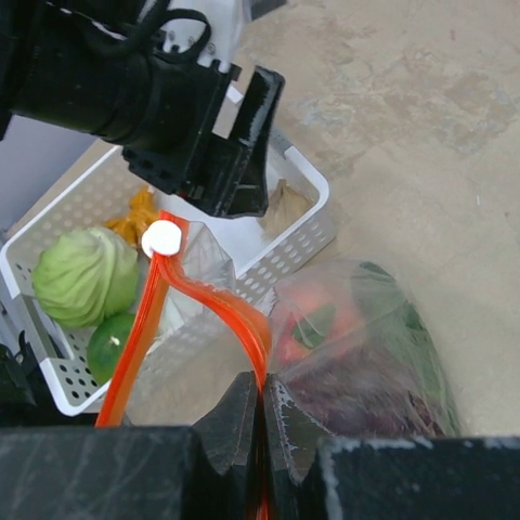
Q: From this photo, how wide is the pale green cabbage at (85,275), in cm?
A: Looks like 9.1 cm.
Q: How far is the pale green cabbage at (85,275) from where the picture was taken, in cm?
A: Estimated at 42.0 cm.
